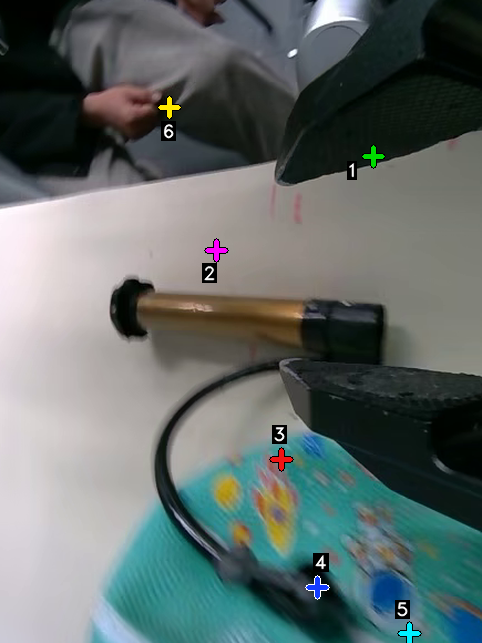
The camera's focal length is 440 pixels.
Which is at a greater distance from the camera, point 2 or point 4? point 2
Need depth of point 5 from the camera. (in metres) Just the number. 0.128
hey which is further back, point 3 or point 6 point 6
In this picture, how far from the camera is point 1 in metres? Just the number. 0.088
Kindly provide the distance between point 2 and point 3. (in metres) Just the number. 0.169
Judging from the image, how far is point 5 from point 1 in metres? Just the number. 0.133
